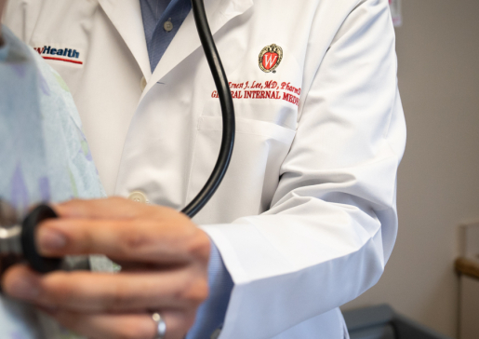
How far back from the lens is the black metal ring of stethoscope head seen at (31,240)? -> Roughly 316 mm from the viewpoint.
